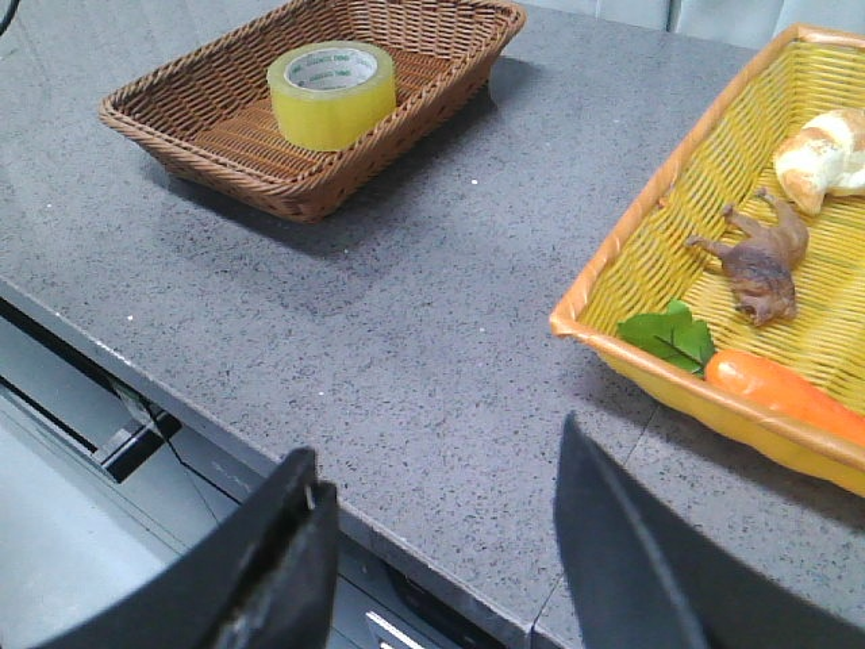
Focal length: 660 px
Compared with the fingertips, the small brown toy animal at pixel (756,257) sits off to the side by 20 cm right.
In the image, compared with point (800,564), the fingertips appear higher.
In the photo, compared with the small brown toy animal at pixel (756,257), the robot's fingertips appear lower.
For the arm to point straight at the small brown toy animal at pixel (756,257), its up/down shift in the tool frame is 5 cm down.
